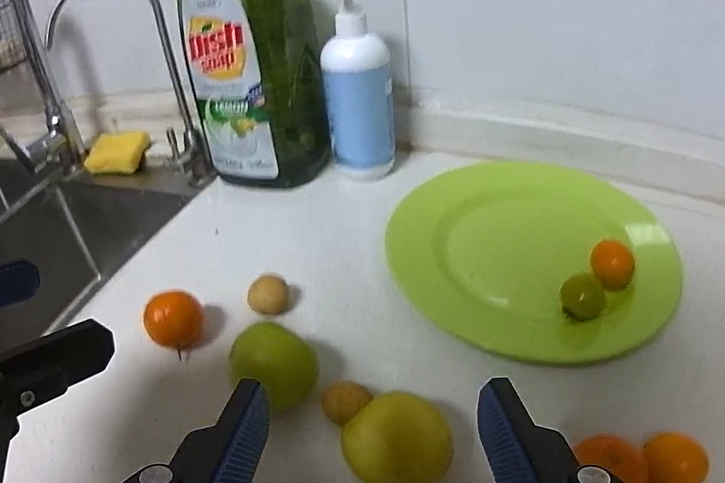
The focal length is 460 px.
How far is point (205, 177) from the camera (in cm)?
49.6
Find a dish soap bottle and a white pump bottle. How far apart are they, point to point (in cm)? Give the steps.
Dish soap bottle: at (253, 78), depth ≈ 35.6 cm
White pump bottle: at (358, 100), depth ≈ 37.7 cm
Difference in the image plane ≈ 8.9 cm
Depth difference = 37.7 − 35.6 = 2.1 cm
Distance = √(difference in the image plane² + depth difference²) = √(8.9² + 2.1²) = 9.1 cm
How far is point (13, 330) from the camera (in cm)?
33.7
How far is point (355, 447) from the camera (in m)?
0.19
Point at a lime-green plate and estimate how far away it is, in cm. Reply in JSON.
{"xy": [525, 228], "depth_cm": 35.4}
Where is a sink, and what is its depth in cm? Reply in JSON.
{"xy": [16, 228], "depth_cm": 48.7}
